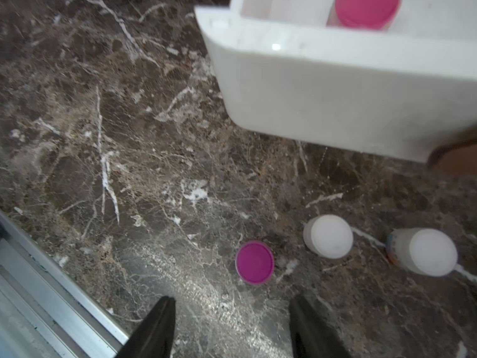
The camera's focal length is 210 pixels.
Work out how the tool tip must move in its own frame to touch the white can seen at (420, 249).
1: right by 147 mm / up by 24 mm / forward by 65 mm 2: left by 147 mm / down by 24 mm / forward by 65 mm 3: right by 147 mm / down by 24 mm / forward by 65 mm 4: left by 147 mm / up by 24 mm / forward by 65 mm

3: right by 147 mm / down by 24 mm / forward by 65 mm

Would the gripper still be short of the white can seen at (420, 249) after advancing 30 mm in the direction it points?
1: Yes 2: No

1: Yes

